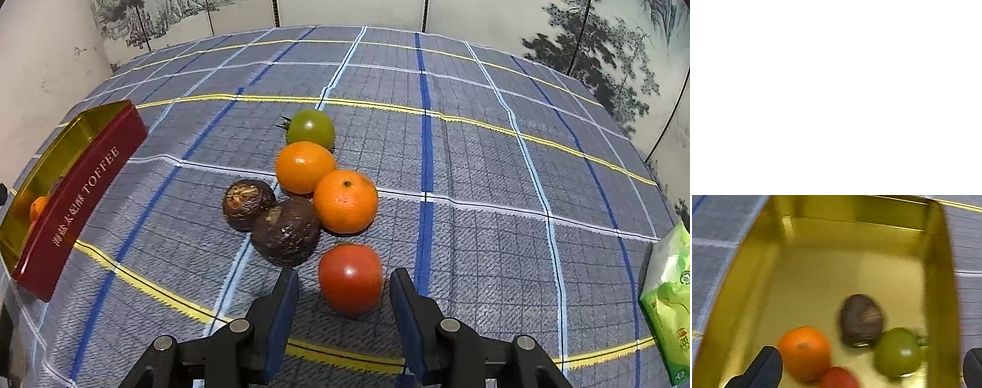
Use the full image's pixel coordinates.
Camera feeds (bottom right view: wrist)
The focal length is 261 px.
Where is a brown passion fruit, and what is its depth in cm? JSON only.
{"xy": [862, 318], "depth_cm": 19.3}
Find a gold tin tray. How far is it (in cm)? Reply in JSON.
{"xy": [949, 288], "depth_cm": 20.7}
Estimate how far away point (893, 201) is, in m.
0.258
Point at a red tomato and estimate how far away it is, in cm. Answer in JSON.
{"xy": [839, 386], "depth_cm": 16.3}
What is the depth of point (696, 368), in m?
0.138
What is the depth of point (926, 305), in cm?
23.6
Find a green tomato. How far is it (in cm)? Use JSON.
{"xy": [898, 352], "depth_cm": 17.8}
